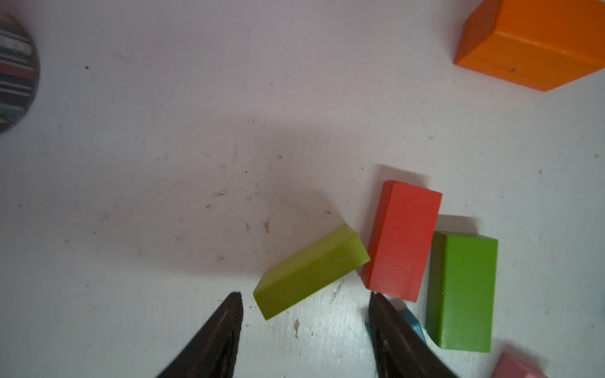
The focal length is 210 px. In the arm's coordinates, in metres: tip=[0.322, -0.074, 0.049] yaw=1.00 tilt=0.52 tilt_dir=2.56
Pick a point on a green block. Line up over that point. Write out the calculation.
Green block: at (337, 254)
Spot straight below the gripper: (303, 289)
Offset right in the image ≈ 0.018 m
Offset up in the image ≈ 0.018 m
Image right, in the arm's axes = (cos(yaw), sin(yaw)) = (cos(1.00), sin(1.00)) = (0.540, 0.841)
Image up, in the arm's axes = (-sin(yaw), cos(yaw)) = (-0.841, 0.540)
Move = offset right × image right + offset up × image up = 0.018 × (0.540, 0.841) + 0.018 × (-0.841, 0.540) = (-0.005, 0.025) m
Target = tip + move = (0.322, -0.074) + (-0.005, 0.025) = (0.317, -0.049) m
Length of the move = √((-0.005)² + 0.025²) = 0.025 m
Already lined up (within 0.02 m)? 0.025 ≥ 0.02, so no
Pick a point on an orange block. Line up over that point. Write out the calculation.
Orange block: at (534, 43)
Spot straight below the gripper: (303, 289)
Offset right in the image ≈ 0.114 m
Offset up in the image ≈ 0.116 m
Image right, in the arm's axes = (cos(yaw), sin(yaw)) = (cos(1.00), sin(1.00)) = (0.540, 0.841)
Image up, in the arm's axes = (-sin(yaw), cos(yaw)) = (-0.841, 0.540)
Move = offset right × image right + offset up × image up = 0.114 × (0.540, 0.841) + 0.116 × (-0.841, 0.540) = (-0.036, 0.159) m
Target = tip + move = (0.322, -0.074) + (-0.036, 0.159) = (0.286, 0.085) m
Length of the move = √((-0.036)² + 0.159²) = 0.163 m
Already lined up (within 0.02 m)? 0.163 ≥ 0.02, so no
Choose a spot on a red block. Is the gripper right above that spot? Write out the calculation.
Red block: at (408, 206)
Spot straight below the gripper: (303, 289)
Offset right in the image ≈ 0.060 m
Offset up in the image ≈ 0.041 m
Image right, in the arm's axes = (cos(yaw), sin(yaw)) = (cos(1.00), sin(1.00)) = (0.540, 0.841)
Image up, in the arm's axes = (-sin(yaw), cos(yaw)) = (-0.841, 0.540)
Move = offset right × image right + offset up × image up = 0.060 × (0.540, 0.841) + 0.041 × (-0.841, 0.540) = (-0.002, 0.073) m
Target = tip + move = (0.322, -0.074) + (-0.002, 0.073) = (0.320, -0.001) m
Length of the move = √((-0.002)² + 0.073²) = 0.073 m
Lined up (within 0.02 m)? 0.073 ≥ 0.02, so no
